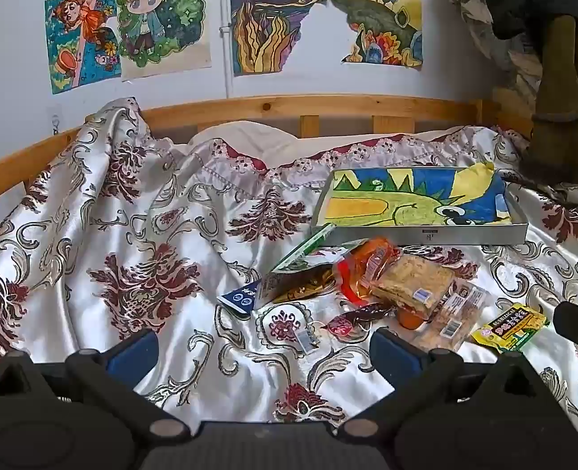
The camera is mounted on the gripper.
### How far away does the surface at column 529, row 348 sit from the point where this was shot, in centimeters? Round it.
about 27 centimeters

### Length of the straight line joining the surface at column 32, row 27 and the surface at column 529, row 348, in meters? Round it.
about 1.35 meters

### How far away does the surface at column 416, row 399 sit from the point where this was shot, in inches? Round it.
about 3 inches

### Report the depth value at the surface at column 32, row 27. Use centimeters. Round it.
about 64 centimeters

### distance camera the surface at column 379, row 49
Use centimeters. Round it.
about 78 centimeters

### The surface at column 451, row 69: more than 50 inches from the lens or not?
no

